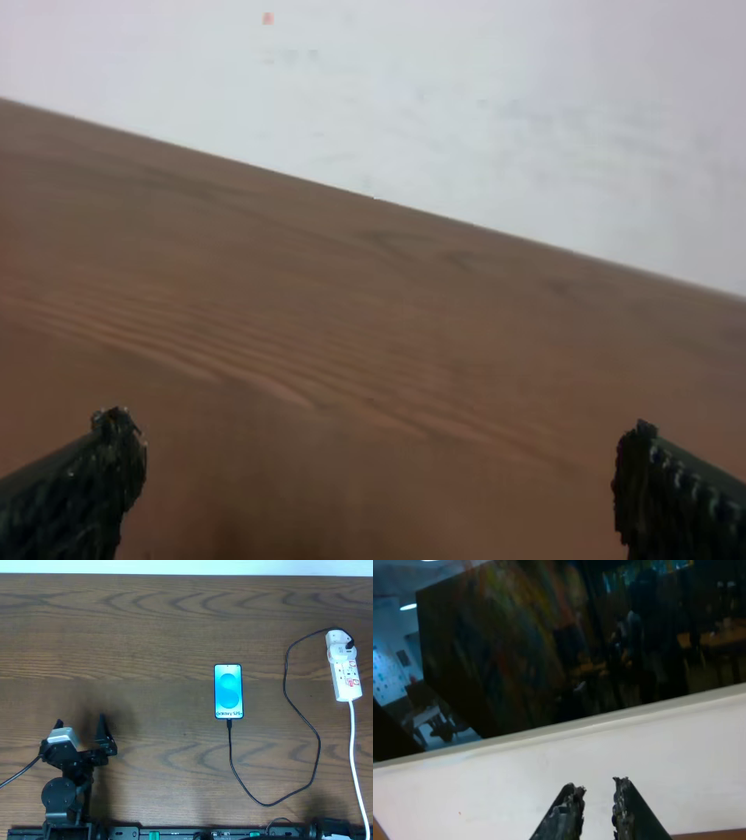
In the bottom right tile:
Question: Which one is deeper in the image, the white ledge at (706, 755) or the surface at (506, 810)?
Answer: the surface at (506, 810)

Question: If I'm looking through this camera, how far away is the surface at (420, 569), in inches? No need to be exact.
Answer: 32 in

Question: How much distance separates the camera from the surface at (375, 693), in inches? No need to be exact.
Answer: 39 in

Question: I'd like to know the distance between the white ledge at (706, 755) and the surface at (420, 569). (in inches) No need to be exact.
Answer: 35 in

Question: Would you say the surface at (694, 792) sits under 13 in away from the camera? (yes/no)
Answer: no

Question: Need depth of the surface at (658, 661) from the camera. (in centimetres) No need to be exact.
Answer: 71 cm

